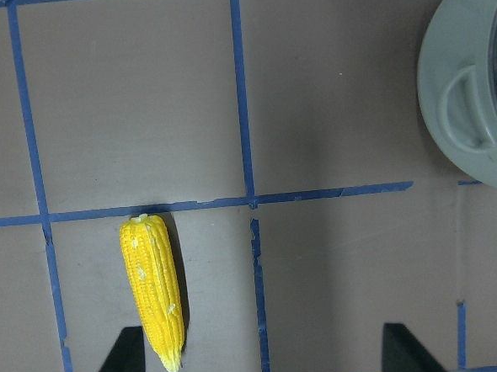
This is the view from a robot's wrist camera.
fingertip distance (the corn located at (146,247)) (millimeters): 268
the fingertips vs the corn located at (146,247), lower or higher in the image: lower
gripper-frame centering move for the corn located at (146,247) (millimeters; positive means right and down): -102, 27
